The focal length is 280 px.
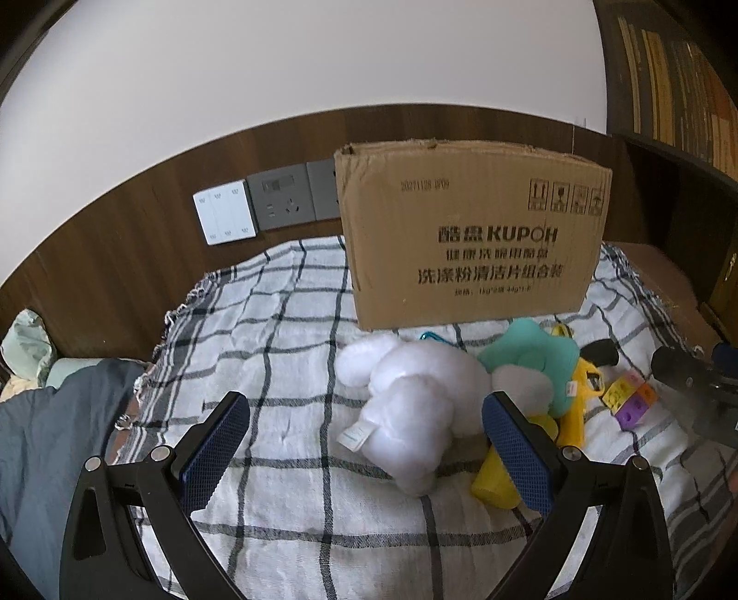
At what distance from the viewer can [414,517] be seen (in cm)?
13.0

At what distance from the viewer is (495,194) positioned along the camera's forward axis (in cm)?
17.2

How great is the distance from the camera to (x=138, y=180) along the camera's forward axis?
31.0 cm

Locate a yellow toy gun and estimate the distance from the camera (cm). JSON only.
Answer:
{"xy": [580, 396], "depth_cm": 15.7}

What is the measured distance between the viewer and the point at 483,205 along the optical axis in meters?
0.177

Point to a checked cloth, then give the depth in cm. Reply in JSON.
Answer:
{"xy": [286, 323], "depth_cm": 26.9}

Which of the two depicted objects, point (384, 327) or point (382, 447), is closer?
point (382, 447)

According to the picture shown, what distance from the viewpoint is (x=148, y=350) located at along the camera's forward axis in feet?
1.773

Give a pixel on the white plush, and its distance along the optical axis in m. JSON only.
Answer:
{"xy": [415, 406], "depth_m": 0.126}

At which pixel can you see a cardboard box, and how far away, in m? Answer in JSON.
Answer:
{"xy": [470, 230], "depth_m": 0.190}

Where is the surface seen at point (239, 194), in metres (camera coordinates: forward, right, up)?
(0.339, -0.174, 0.164)

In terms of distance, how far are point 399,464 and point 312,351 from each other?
126 mm

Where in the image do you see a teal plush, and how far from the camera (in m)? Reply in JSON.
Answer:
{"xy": [535, 360], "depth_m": 0.167}

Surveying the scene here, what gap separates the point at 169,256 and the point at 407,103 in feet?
1.440

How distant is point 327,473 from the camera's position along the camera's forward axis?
6.14 inches

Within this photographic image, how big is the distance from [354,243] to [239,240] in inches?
10.62

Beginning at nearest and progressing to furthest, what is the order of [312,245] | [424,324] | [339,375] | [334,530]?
[334,530] < [339,375] < [424,324] < [312,245]

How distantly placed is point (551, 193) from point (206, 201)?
1.357 ft

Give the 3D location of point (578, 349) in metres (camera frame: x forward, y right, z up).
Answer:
(0.155, 0.147, -0.025)

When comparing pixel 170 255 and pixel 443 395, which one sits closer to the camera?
pixel 443 395

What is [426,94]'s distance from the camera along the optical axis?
1.010ft

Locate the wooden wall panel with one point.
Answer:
(115, 258)

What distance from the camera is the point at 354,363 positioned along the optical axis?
19.8cm
